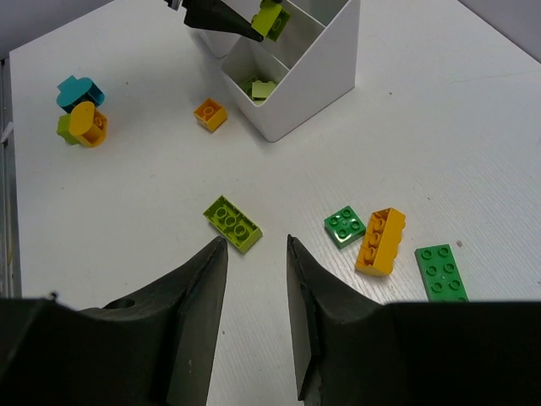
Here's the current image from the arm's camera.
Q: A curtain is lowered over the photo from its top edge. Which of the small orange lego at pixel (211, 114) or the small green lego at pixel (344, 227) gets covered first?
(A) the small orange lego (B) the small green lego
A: (A) the small orange lego
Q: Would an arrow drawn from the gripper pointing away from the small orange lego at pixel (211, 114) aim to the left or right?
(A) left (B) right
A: (B) right
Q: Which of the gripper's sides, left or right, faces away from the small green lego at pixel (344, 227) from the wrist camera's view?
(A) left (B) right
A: (A) left
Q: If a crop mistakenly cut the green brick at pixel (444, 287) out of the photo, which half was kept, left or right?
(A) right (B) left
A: (B) left
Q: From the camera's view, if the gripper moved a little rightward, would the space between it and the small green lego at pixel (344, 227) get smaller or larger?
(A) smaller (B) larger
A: (A) smaller
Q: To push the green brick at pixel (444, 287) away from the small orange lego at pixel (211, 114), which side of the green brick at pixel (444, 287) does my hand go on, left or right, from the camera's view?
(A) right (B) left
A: (B) left
